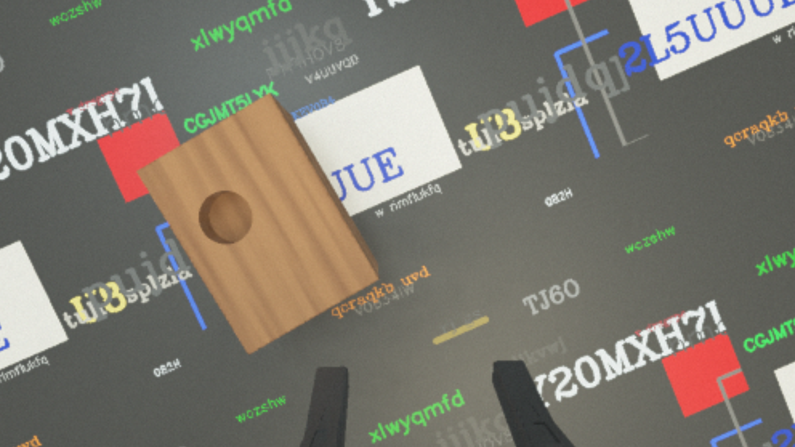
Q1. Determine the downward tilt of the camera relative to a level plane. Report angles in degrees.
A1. 86

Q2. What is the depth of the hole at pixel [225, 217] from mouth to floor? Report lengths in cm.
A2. 1

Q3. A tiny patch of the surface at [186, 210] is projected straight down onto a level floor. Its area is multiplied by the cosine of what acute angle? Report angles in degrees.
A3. 0

